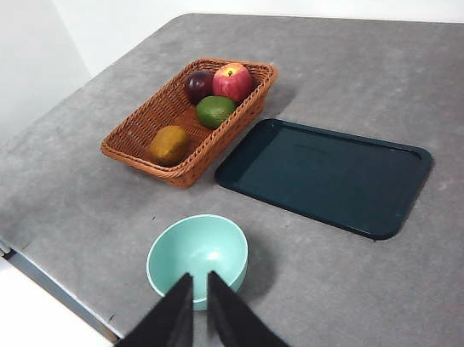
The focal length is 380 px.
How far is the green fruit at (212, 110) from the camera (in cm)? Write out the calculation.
Actual size ≈ 6.2 cm
Opposite edges: (200, 123), (226, 97)
Size in pixels = √((226 − 200)² + (123 − 97)²) = 37 px
Distance = focal length × actual size / size in pixels = 380 × 6.2 / 37 = 63.7 cm
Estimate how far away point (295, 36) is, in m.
0.84
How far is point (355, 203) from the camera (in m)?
0.49
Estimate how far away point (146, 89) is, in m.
0.85
